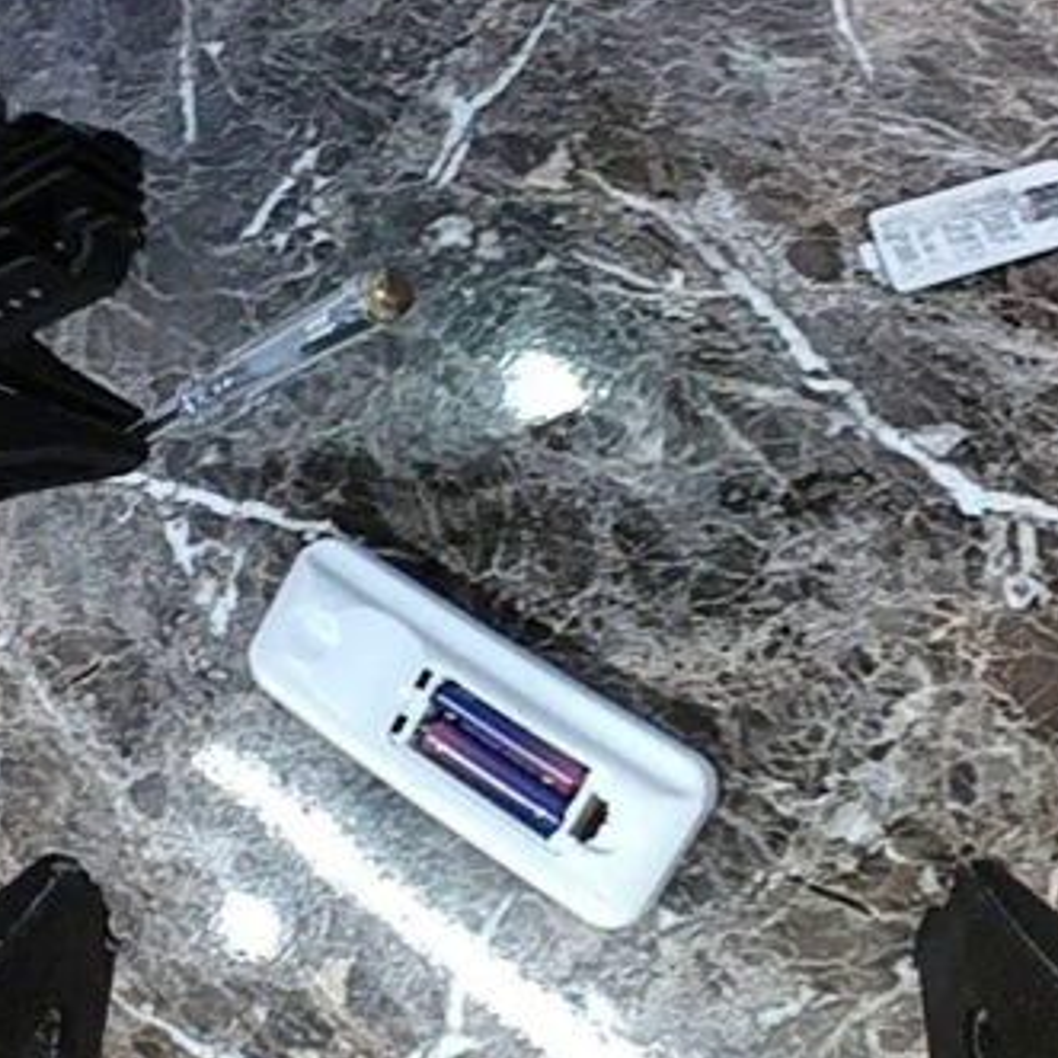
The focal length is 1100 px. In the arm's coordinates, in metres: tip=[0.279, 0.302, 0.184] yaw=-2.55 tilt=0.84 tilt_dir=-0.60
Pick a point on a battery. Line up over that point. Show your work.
Battery: at (500, 781)
Going straight down, the gripper lands at: (798, 802)
Gap right in the image ≈ -0.070 m
Gap up in the image ≈ 0.007 m
Image right, in the arm's axes = (cos(yaw), sin(yaw)) = (cos(-2.55), sin(-2.55)) = (-0.830, -0.558)
Image up, in the arm's axes = (-sin(yaw), cos(yaw)) = (0.558, -0.830)
Move = gap right × image right + gap up × image up = -0.070 × (-0.830, -0.558) + 0.007 × (0.558, -0.830) = (0.062, 0.033) m
Target = tip + move = (0.279, 0.302) + (0.062, 0.033) = (0.341, 0.335) m
Distance to move = √(0.062² + 0.033²) = 0.070 m
Lined up before moving (within 0.02 m)? 0.070 ≥ 0.02, so no
